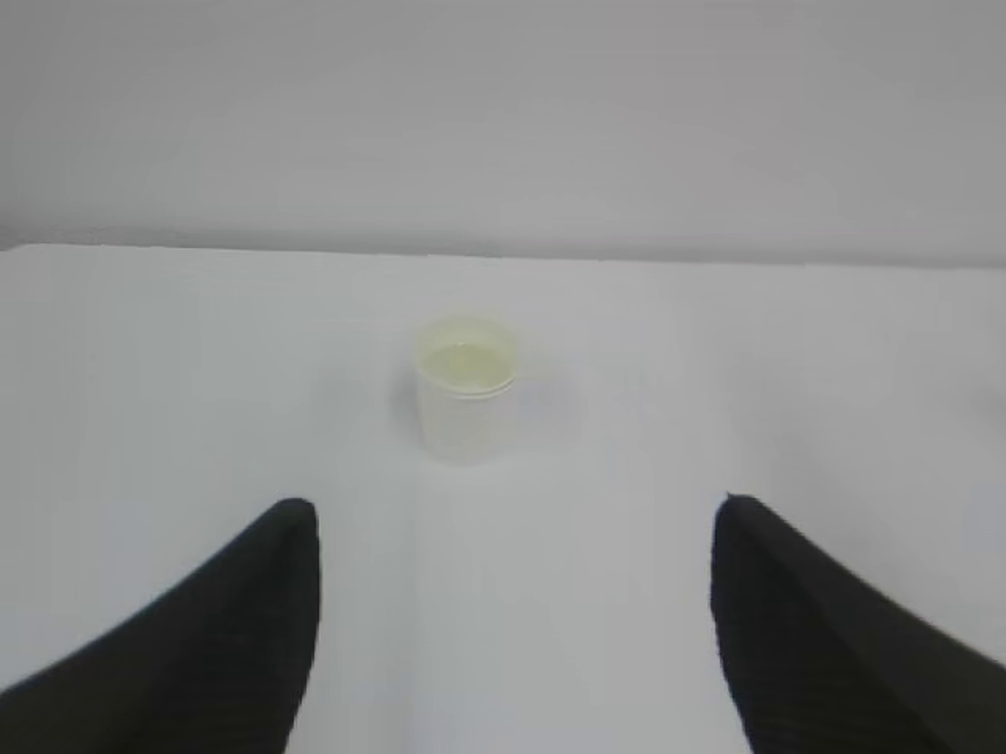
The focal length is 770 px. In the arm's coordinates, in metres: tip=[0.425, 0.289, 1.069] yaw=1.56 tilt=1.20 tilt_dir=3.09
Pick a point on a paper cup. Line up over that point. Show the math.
Paper cup: at (467, 388)
Spot straight below the gripper: below the picture
Error right in the picture ≈ 0.000 m
Error up in the picture ≈ 0.259 m
Picture right, in the arm's axes = (cos(yaw), sin(yaw)) = (cos(1.56), sin(1.56)) = (0.011, 1.000)
Picture up, in the arm's axes = (-sin(yaw), cos(yaw)) = (-1.000, 0.011)
Move = error right · picture right + error up · picture up = 0.000 · (0.011, 1.000) + 0.259 · (-1.000, 0.011) = (-0.259, 0.003) m
Target = tip + move = (0.425, 0.289) + (-0.259, 0.003) = (0.166, 0.292) m
Distance to move = √((-0.259)² + 0.003²) = 0.259 m
Lined up to begin with (within 0.02 m)? 0.259 ≥ 0.02, so no
